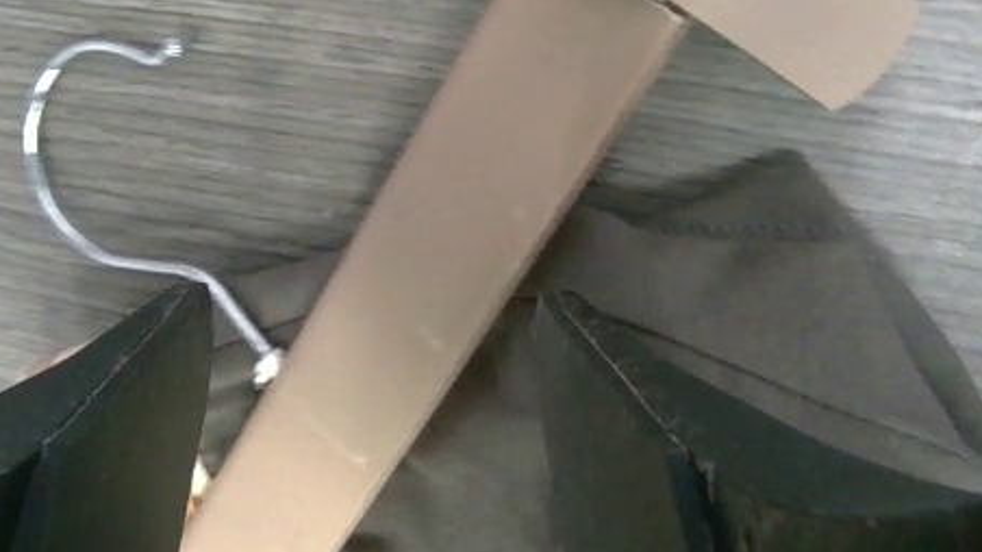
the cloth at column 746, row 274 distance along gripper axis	11 millimeters
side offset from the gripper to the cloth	right by 65 millimeters
